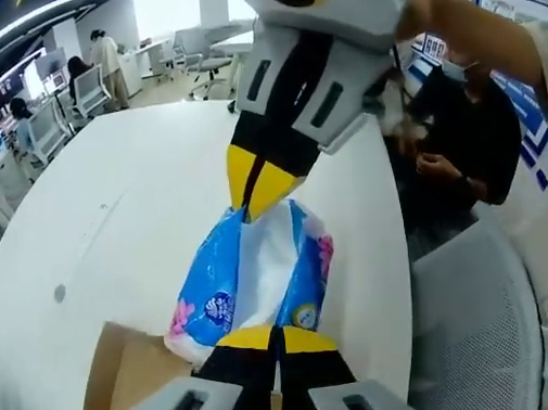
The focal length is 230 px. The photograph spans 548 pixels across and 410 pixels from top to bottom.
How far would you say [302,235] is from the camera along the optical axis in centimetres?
15.2

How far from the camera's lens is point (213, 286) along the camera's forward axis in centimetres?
12.5

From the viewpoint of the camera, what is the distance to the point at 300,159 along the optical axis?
0.12 meters

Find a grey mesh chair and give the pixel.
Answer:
(480, 348)

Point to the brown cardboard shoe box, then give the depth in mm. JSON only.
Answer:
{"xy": [122, 381], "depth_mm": 175}

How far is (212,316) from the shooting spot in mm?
116

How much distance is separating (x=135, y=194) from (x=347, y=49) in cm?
46.7

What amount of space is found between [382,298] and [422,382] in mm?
152

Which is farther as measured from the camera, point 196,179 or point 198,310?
point 196,179

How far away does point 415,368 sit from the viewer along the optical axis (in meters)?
0.22

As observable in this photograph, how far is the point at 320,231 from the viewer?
0.17 m

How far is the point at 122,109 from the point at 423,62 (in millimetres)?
4181

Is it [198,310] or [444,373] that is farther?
[444,373]

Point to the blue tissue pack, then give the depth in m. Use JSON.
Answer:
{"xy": [252, 280], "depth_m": 0.134}

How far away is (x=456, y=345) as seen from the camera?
0.598 ft

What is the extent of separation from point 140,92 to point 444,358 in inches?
171.86

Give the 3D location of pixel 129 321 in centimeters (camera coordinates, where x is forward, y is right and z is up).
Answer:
(25.3, -21.3, -16.6)

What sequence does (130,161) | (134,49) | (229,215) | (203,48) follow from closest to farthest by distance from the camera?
1. (229,215)
2. (130,161)
3. (203,48)
4. (134,49)

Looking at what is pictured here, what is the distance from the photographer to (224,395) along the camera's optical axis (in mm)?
47

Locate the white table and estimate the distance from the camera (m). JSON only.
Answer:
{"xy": [137, 219], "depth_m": 0.375}

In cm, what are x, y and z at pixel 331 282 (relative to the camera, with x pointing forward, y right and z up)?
(29.5, 7.9, -10.6)
